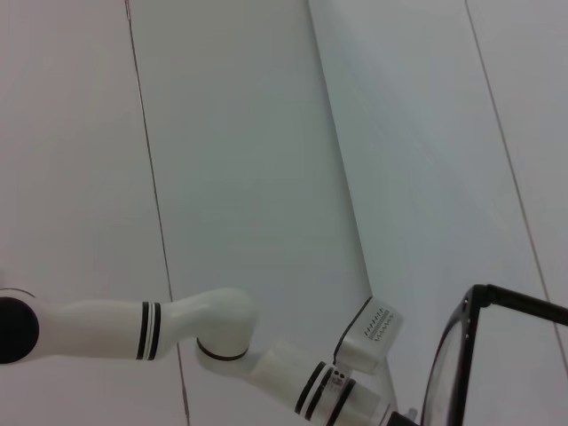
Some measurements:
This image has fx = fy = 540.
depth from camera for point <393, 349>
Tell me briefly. The depth of point <393, 349> is 101.8 centimetres.
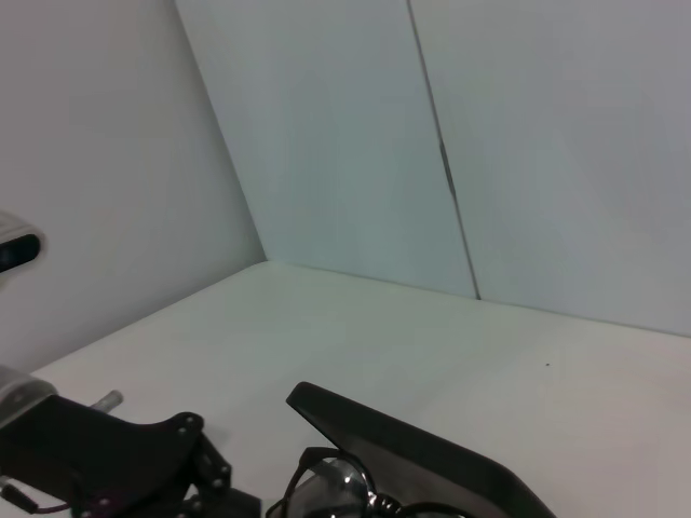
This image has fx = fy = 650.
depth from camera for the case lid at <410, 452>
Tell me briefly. The depth of the case lid at <410, 452> is 32.4 centimetres.
